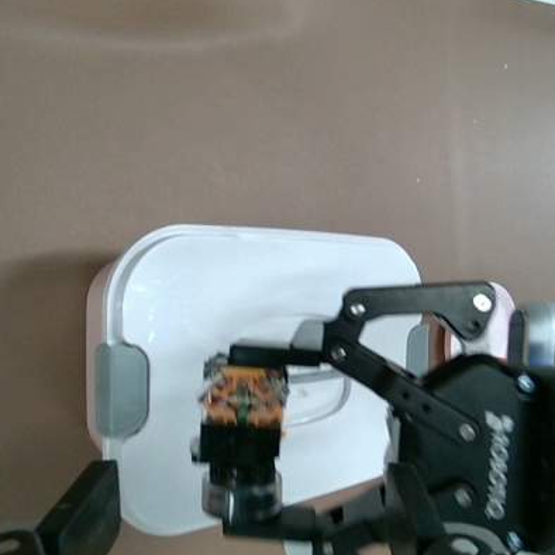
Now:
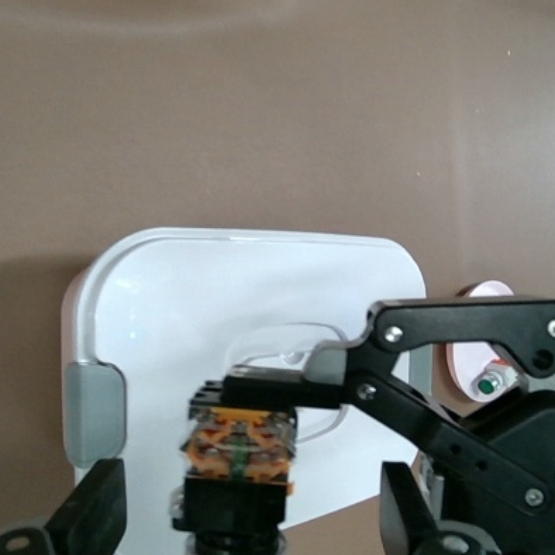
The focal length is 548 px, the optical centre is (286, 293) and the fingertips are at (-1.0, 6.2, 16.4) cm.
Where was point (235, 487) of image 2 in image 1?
[240, 430]
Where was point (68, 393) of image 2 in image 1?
[95, 373]
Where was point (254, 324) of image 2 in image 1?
[263, 314]
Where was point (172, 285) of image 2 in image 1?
[190, 277]
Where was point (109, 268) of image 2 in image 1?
[134, 261]
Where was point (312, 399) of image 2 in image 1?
[297, 360]
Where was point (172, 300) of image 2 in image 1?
[190, 290]
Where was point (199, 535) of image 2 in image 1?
[212, 468]
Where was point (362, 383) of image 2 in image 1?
[336, 348]
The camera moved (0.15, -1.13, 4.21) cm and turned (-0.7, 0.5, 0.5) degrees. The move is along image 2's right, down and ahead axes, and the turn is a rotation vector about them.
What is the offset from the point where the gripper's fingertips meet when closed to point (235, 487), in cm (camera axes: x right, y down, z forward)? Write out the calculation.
Match in image 1: (240, 430)
Lens distortion: small
With the camera's turn undone = (240, 430) rotated by (0.7, -0.5, -0.5) degrees = (236, 423)
Shift in y = 423 - 487 = -64 px
Pixels from centre = 423 - 293 = 130 px
Depth = (focal length * move down - pixels from centre * move ahead) / shift = (548 * (-1.13) - 130 * 4.21) / (-64) = (-619.24 - 547.3) / (-64) = -1166.54 / (-64) = 18.2 cm
Right of the camera = (x - centre x) * depth / focal length = (235 - 286) * 18.2 / 548 = -1.7 cm
Down from the camera = (y - centre y) * depth / focal length = (487 - 293) * 18.2 / 548 = 6.4 cm
From the fingertips = (right, down, depth) - fingertips = (-1.7, 6.4, 18.2) - (-1.0, 6.2, 16.4) = (-0.7, 0.2, 1.8) cm
Would closing now pinch that exact spot? no
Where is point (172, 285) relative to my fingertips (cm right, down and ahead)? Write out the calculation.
Match in image 1: (190, 277)
Lens distortion: small
With the camera's turn undone = (190, 277) rotated by (0.7, -0.5, -0.5) degrees = (185, 271)
Shift in y = 271 - 285 = -14 px
Pixels from centre = 271 - 293 = -22 px
Depth = (focal length * move down - pixels from centre * move ahead) / shift = (548 * (-1.13) - (-22) * 4.21) / (-14) = (-619.24 - (-92.62)) / (-14) = -526.62 / (-14) = 37.6 cm
Right of the camera = (x - centre x) * depth / focal length = (172 - 286) * 37.6 / 548 = -7.8 cm
Down from the camera = (y - centre y) * depth / focal length = (285 - 293) * 37.6 / 548 = -0.5 cm
From the fingertips = (right, down, depth) - fingertips = (-7.8, -0.5, 37.6) - (-1.0, 6.2, 16.4) = (-6.8, -6.7, 21.2) cm
Would closing now pinch that exact spot? no
